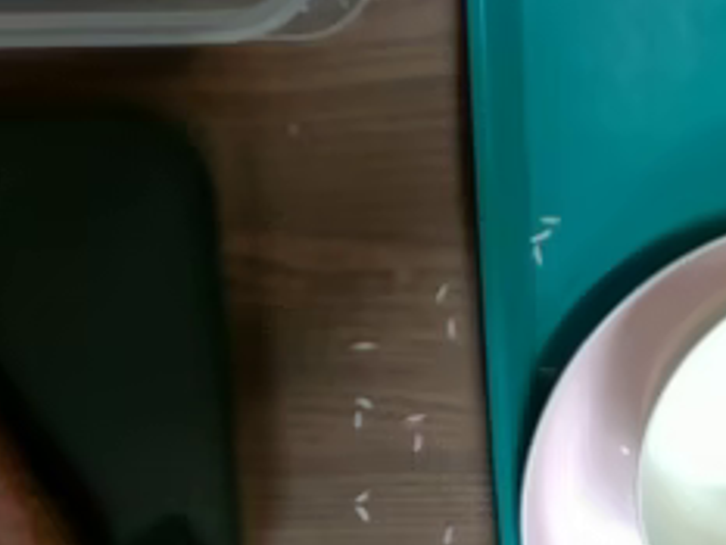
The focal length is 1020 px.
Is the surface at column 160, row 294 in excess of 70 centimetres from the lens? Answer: Nope.
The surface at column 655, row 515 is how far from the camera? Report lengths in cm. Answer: Maybe 33 centimetres.
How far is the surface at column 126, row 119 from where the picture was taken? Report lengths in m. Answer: Estimated at 0.31 metres.
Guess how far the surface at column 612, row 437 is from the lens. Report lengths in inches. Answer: About 13 inches from the camera.
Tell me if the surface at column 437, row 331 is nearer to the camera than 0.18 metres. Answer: Nope.
